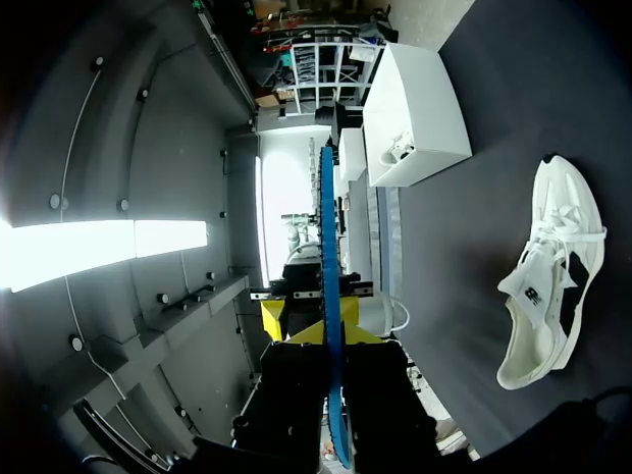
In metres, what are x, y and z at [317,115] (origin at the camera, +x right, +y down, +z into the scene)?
(-0.017, -2.586, 4.051)

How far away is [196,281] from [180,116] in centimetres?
295.1

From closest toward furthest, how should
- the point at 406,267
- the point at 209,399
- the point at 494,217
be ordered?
the point at 494,217 → the point at 406,267 → the point at 209,399

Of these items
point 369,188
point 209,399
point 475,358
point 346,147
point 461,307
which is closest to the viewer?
point 475,358

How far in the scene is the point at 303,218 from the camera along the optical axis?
1.685 metres

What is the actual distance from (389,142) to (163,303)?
317.3 cm

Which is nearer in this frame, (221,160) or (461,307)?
(461,307)

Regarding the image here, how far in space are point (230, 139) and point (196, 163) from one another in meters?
1.572

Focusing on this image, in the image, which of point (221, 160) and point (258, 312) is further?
point (258, 312)

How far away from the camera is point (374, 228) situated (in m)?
1.273

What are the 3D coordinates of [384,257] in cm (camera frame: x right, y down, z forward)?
(37.7, 11.2, 113.0)

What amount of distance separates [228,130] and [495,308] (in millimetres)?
5771

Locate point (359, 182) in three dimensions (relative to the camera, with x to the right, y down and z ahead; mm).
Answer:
(341, -433, 1648)

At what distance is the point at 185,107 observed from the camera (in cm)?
278.0

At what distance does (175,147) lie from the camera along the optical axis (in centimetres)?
279.0

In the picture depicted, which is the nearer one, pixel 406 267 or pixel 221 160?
pixel 406 267

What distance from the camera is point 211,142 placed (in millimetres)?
3940

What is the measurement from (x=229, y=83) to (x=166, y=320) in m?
4.260

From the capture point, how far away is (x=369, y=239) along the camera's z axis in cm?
142.5

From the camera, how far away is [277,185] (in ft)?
15.372

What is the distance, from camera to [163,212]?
2644 millimetres

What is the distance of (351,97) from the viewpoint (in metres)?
3.916

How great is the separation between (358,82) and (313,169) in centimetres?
201.2
